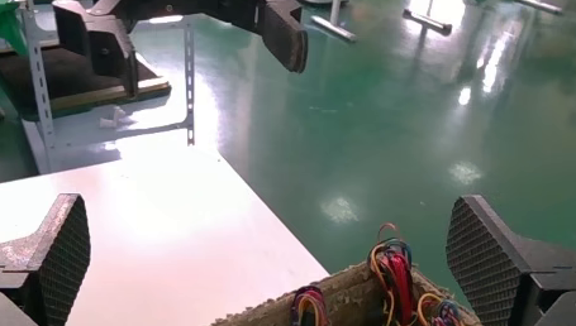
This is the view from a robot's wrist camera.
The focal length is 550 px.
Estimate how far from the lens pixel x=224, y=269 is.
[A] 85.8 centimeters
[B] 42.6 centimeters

[A] 85.8 centimeters

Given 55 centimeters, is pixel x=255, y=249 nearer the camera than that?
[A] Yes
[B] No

[B] No

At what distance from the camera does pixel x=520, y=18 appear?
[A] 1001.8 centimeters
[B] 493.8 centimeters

[B] 493.8 centimeters

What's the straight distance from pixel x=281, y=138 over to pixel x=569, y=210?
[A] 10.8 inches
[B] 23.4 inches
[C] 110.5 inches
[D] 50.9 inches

[D] 50.9 inches

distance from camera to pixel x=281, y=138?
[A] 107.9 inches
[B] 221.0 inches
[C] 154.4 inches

[A] 107.9 inches

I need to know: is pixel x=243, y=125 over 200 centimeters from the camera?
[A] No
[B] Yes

[B] Yes

